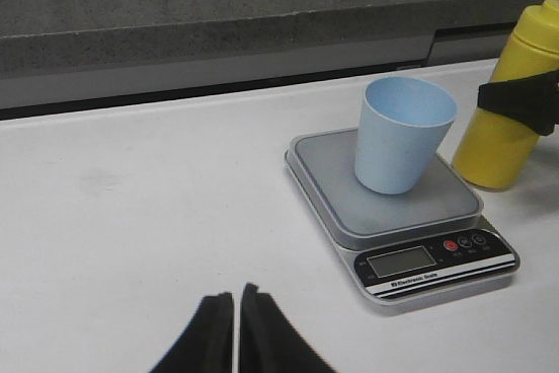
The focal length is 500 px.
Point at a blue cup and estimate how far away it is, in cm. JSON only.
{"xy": [401, 135], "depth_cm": 38.9}
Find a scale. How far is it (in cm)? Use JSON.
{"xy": [405, 222], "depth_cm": 42.6}
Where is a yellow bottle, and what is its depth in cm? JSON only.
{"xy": [496, 150], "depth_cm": 48.0}
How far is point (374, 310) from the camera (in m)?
0.403
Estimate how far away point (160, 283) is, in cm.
41.3
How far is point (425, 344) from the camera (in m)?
0.383
